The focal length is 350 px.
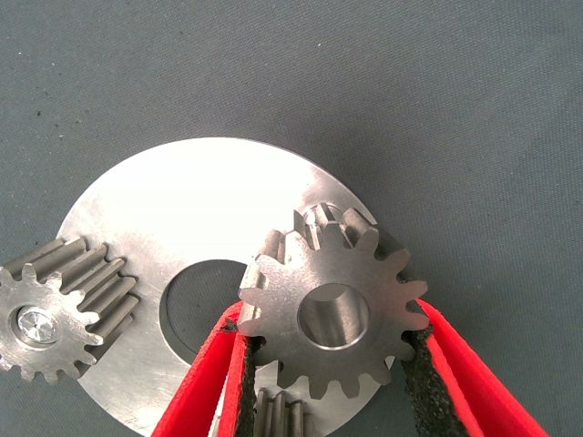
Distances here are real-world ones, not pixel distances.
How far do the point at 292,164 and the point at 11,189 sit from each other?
0.107 m

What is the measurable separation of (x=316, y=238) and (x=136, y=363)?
0.369 feet

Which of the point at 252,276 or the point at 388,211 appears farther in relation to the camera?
the point at 388,211

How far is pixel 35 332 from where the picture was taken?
4.30 inches

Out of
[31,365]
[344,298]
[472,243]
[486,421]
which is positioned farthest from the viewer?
[472,243]

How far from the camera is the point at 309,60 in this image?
12.0cm

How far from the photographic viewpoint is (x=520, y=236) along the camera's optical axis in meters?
0.136

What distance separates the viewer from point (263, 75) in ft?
0.396

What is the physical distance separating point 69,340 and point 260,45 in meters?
0.114

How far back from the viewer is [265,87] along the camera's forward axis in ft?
0.399

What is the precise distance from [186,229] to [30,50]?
8.1 centimetres

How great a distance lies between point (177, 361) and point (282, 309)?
0.305 ft

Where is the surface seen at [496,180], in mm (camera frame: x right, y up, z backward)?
(75, 12, -131)

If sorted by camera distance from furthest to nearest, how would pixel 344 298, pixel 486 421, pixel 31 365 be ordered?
pixel 31 365
pixel 344 298
pixel 486 421

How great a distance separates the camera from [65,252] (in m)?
0.116

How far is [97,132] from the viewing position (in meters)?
0.125

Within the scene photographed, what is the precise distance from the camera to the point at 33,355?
0.362 ft

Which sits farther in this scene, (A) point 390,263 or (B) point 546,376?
(B) point 546,376

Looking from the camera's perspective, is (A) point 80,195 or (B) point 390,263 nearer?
(B) point 390,263

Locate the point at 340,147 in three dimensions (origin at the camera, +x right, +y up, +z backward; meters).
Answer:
(0.016, 0.024, -0.126)

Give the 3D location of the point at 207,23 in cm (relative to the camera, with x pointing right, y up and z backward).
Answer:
(-3.0, 6.4, -11.7)

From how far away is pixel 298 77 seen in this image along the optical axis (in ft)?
0.397

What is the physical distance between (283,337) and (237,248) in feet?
0.192
